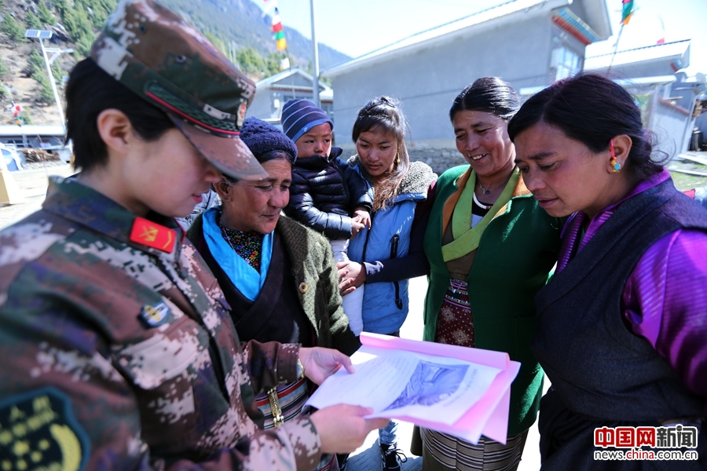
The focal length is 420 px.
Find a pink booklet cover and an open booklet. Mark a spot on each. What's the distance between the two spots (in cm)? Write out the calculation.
Pink booklet cover: at (485, 407), depth ≈ 59.4 cm
Open booklet: at (426, 386), depth ≈ 65.1 cm
Gap in the image plane ≈ 7.3 cm
Depth gap = 65.1 - 59.4 = 5.7 cm
Distance = √(gap in the image plane² + depth gap²) = √(7.3² + 5.7²) = 9.3 cm
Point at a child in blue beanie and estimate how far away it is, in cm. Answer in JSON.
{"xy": [326, 189], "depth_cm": 110.5}
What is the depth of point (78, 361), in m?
0.418
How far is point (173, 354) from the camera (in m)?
0.485
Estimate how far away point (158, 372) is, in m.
0.470
